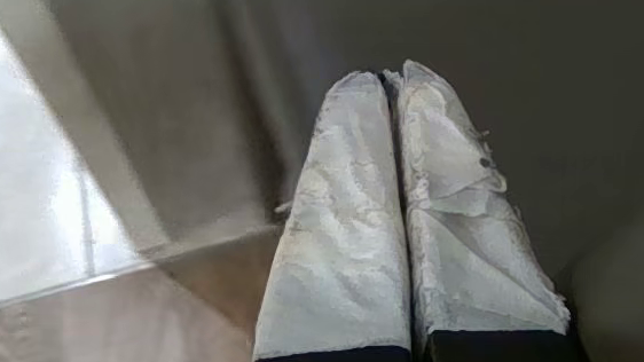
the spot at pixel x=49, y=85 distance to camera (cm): 61.5
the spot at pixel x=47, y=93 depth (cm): 62.3
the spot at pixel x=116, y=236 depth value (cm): 92.5
